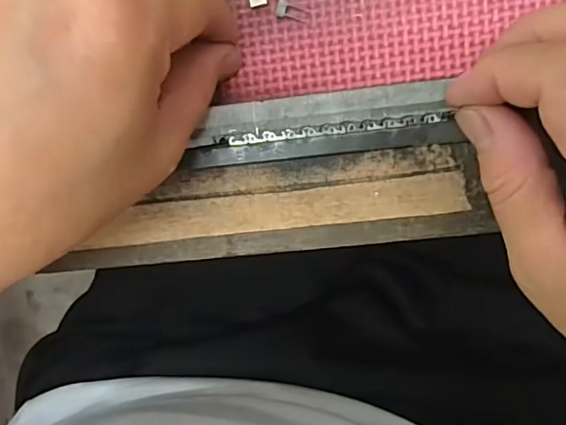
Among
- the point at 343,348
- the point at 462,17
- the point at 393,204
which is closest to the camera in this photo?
the point at 462,17

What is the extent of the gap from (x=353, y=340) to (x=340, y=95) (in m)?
0.196

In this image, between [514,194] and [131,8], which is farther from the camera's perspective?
[514,194]

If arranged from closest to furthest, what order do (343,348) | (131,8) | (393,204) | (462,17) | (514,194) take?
(131,8)
(514,194)
(462,17)
(393,204)
(343,348)

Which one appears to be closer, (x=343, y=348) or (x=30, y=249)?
(x=30, y=249)

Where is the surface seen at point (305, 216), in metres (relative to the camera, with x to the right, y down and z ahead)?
(0.009, 0.002, 0.225)

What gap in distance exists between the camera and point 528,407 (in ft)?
1.104

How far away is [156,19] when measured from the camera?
0.130 meters

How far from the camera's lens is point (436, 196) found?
0.221 meters

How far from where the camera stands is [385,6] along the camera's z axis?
0.201 metres

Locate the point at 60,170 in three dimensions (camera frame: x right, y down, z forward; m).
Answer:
(-0.053, -0.010, 0.129)

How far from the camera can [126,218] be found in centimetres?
23.0

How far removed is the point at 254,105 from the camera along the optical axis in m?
0.192

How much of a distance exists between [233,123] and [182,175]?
4.4 centimetres

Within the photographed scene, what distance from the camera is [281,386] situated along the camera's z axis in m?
0.316

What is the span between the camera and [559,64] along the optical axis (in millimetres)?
142

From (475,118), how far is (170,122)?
3.74 inches

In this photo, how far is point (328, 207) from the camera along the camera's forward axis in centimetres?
22.4

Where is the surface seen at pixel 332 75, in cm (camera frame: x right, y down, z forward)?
(1.9, -5.2, 20.5)

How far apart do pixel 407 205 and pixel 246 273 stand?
0.135 m

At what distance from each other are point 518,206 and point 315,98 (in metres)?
0.075

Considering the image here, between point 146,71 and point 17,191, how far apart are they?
0.042 meters
